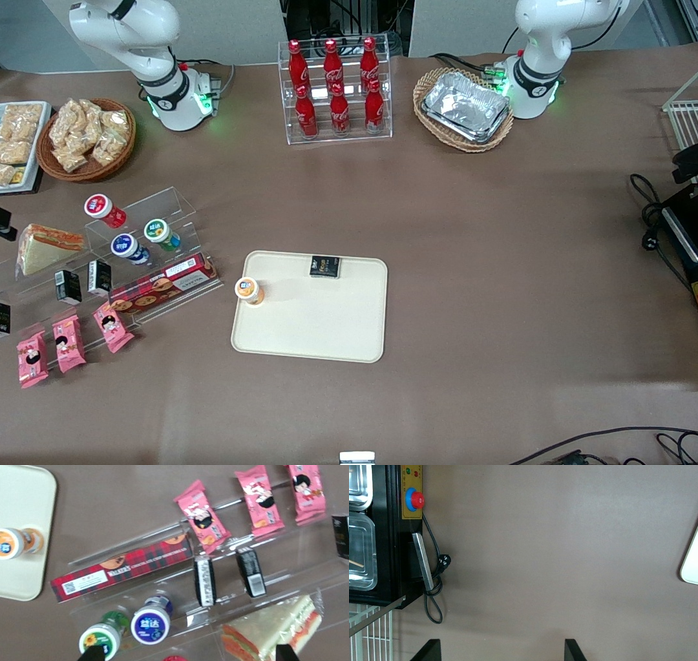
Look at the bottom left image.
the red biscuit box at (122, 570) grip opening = 0.04 m
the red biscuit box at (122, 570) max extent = 0.24 m
